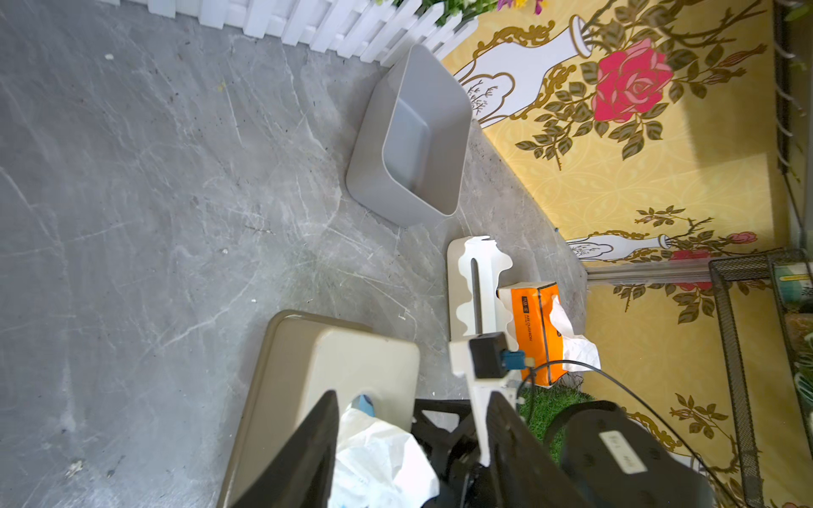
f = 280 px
If I wanted my jaws lined up with the grey bin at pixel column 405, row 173, how far would I slide sideways?

0.005 meters left

What advance is still needed to bring the fingertips level with the tissue box at pixel column 526, row 297?

About 0.339 meters

How far is the white tissue paper at pixel column 391, row 468 from where the fingertips are?

About 0.154 meters

